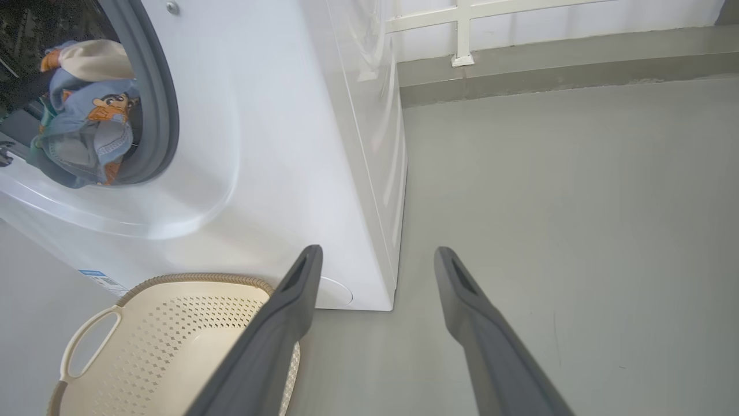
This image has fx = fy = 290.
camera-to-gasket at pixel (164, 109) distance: 241mm.
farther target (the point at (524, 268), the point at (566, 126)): The point at (566, 126).
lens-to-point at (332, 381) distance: 396mm.
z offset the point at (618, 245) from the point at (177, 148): 168mm.
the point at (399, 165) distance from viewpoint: 544mm.
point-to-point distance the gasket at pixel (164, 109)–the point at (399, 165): 385mm.
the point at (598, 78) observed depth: 747mm.
